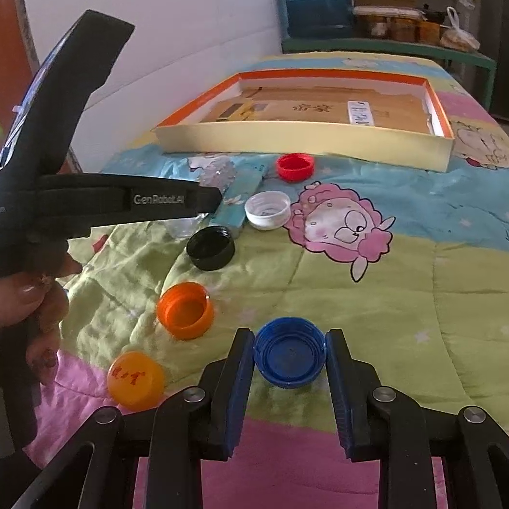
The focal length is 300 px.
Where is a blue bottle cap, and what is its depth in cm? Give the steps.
Location: (290, 348)
Opposite edges: (290, 316), (290, 388)
Apparent span = 388 - 316 = 72 px
Actual span: about 3.0 cm
Depth = focal length * actual span / apparent span = 300 * 3.0 / 72 = 12.5 cm
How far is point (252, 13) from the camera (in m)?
0.63
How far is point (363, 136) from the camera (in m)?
0.23
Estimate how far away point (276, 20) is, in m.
0.80
